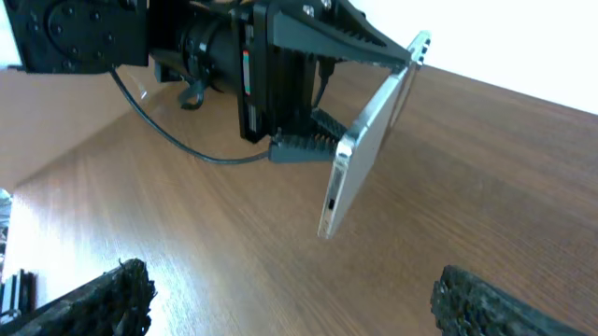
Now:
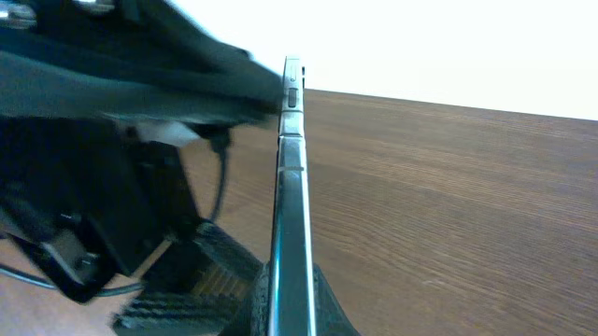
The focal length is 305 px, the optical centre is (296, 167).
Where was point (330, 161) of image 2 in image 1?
[472, 161]
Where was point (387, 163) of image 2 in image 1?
[547, 184]
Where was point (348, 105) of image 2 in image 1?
[507, 106]
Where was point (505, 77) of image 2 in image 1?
out of view
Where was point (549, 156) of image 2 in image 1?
out of view
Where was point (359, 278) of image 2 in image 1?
hidden
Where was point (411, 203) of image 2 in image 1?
[572, 239]
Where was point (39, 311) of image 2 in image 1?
[163, 212]
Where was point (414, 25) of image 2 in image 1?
out of view
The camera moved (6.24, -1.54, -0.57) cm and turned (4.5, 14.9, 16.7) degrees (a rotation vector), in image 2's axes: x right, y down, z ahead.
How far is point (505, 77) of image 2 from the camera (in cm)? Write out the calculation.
Match in image 1: out of view, so can't triangulate
Estimated depth ≈ 35.7 cm
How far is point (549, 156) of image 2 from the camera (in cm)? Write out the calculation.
Match in image 1: out of view, so can't triangulate
Estimated depth ≈ 33.5 cm
